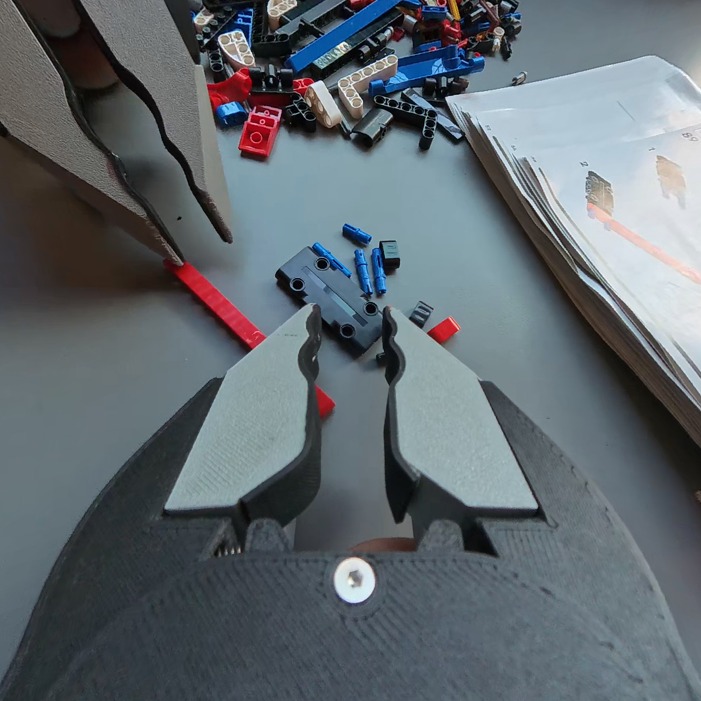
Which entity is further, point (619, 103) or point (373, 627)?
point (619, 103)

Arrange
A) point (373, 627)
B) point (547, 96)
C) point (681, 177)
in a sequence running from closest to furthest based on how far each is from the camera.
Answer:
1. point (373, 627)
2. point (681, 177)
3. point (547, 96)

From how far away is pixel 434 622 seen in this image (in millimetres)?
46

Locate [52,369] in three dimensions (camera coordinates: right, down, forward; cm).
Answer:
(-12.4, 0.8, 14.5)

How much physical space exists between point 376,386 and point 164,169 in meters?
0.157

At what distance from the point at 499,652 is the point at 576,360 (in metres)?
0.165

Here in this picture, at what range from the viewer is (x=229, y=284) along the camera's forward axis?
16.5 cm

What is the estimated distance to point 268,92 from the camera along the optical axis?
0.621 feet

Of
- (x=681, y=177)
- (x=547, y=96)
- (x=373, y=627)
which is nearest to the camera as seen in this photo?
(x=373, y=627)

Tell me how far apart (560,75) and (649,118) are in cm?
6.7

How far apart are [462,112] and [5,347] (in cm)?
26.7

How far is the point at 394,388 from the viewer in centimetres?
9.3

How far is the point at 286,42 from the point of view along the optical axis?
201 millimetres

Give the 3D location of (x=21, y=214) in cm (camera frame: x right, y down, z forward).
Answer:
(-15.5, -6.5, 16.3)

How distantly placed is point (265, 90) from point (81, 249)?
0.129 m

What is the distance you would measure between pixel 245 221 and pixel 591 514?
178 mm

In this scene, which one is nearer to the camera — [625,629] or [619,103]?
[625,629]

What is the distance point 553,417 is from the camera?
163mm

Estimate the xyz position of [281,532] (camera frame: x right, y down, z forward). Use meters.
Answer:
(-0.012, 0.031, 0.060)

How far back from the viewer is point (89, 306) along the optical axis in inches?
6.07

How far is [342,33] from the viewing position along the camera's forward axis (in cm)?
21.0

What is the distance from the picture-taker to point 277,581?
5.0 cm

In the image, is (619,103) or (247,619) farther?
(619,103)
